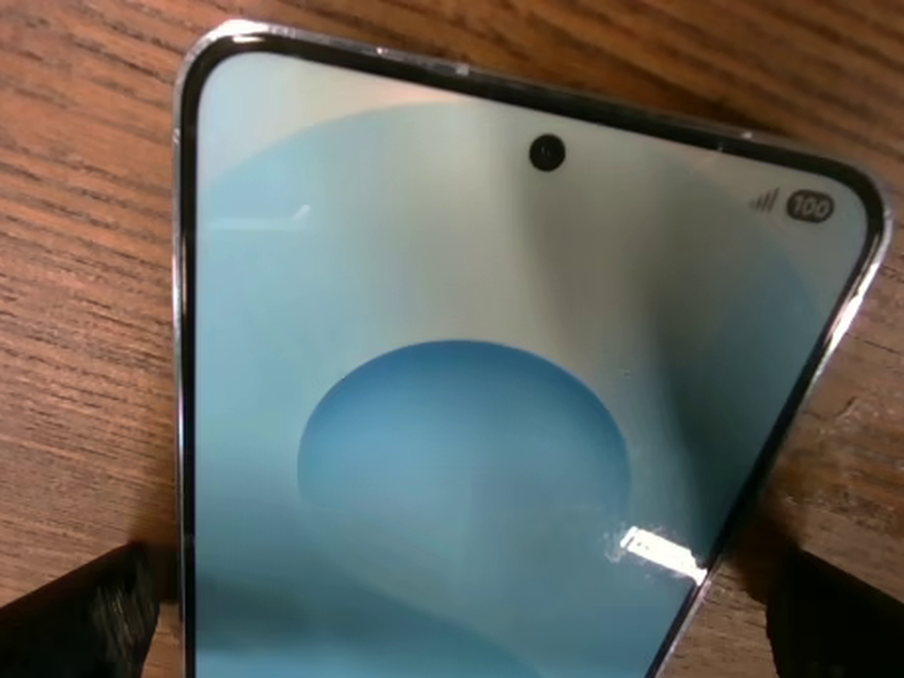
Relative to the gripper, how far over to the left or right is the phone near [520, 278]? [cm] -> right: 0.7 cm
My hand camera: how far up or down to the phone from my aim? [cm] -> up: 4.8 cm
